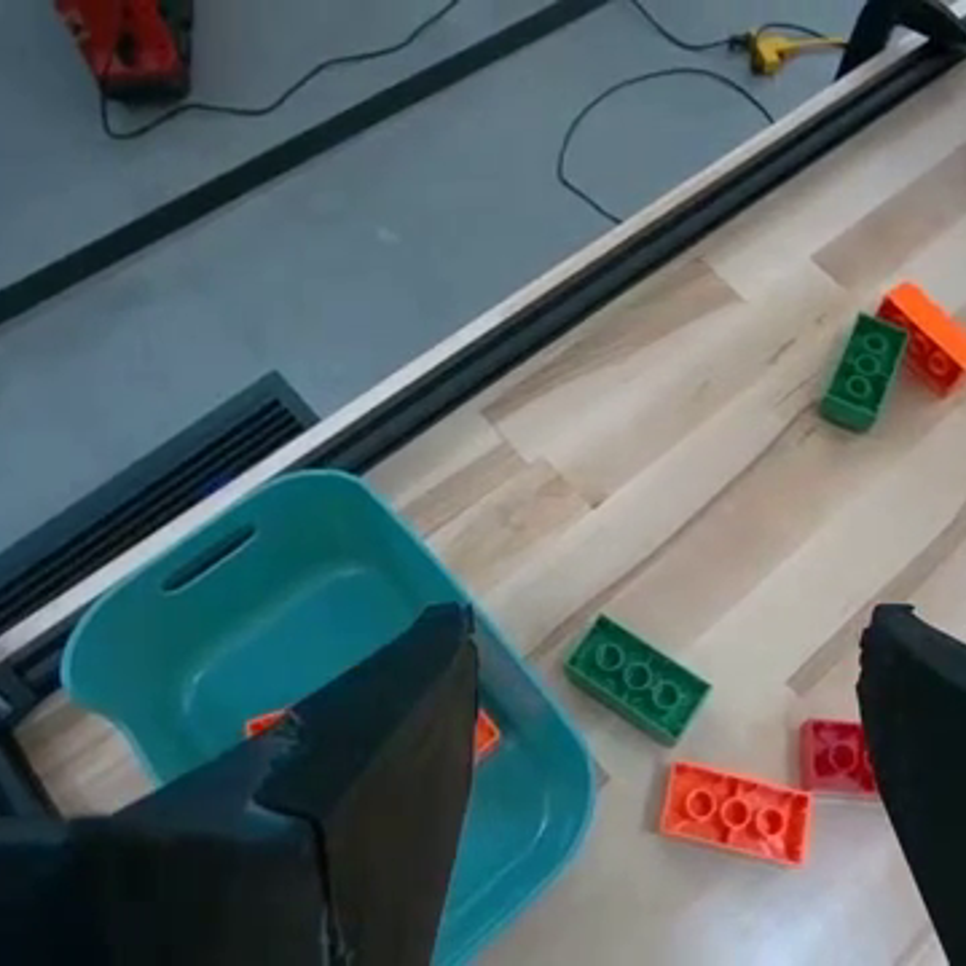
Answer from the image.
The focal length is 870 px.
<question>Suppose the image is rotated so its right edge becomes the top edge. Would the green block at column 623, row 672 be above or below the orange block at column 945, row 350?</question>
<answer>Below.</answer>
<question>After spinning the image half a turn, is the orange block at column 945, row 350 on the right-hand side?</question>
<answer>No.</answer>
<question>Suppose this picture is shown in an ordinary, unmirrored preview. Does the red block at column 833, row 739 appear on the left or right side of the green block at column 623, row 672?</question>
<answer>Right.</answer>
